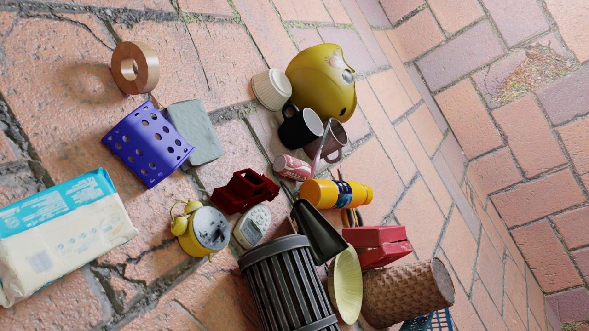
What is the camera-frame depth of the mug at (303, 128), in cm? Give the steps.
Edges: (290, 102), (291, 150)
Real size parallel to the image plane: about 12.8 cm
Size in pixels = sqrt((291 - 290)^2 + (150 - 102)^2) = 48 px
Focal length: about 420 px
Distance from the camera = focal length * real size / size in pixels = 420 * 12.8 / 48 = 112.0 cm
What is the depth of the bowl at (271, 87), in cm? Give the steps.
Edges: (261, 72), (280, 109)
Real size parallel to the image plane: about 11.4 cm
Size in pixels = sqrt((280 - 261)^2 + (109 - 72)^2) = 42 px
Distance from the camera = focal length * real size / size in pixels = 420 * 11.4 / 42 = 114.0 cm
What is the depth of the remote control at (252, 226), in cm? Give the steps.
Edges: (266, 205), (240, 245)
Real size parallel to the image plane: about 9.7 cm
Size in pixels = sqrt((266 - 240)^2 + (245 - 205)^2) = 48 px
Distance from the camera = focal length * real size / size in pixels = 420 * 9.7 / 48 = 84.9 cm
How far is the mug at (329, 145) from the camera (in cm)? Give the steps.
Edges: (341, 123), (309, 158)
Real size parallel to the image plane: about 13.3 cm
Size in pixels = sqrt((341 - 309)^2 + (158 - 123)^2) = 47 px
Distance from the camera = focal length * real size / size in pixels = 420 * 13.3 / 47 = 118.9 cm
